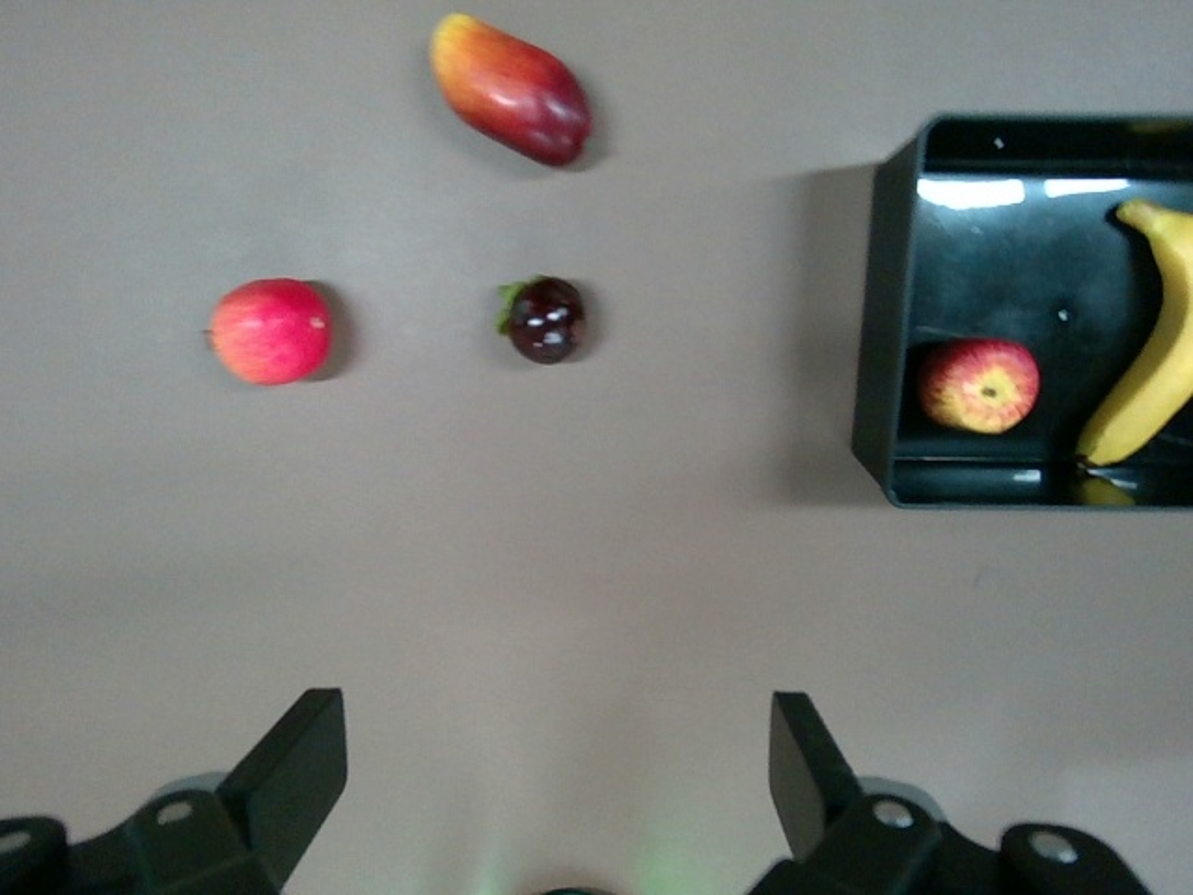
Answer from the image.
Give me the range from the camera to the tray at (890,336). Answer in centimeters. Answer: The depth is 47.1 centimeters.
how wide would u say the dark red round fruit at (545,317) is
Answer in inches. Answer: Around 2.3 inches, I'd say.
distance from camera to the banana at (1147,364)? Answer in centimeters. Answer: It's about 52.3 centimeters away.
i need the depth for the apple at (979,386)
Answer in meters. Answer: Estimated at 0.489 meters.
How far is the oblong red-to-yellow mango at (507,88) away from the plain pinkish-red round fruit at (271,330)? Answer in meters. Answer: About 0.226 meters, straight-line.
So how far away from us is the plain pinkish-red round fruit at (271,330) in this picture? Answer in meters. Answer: It's about 0.493 meters away.
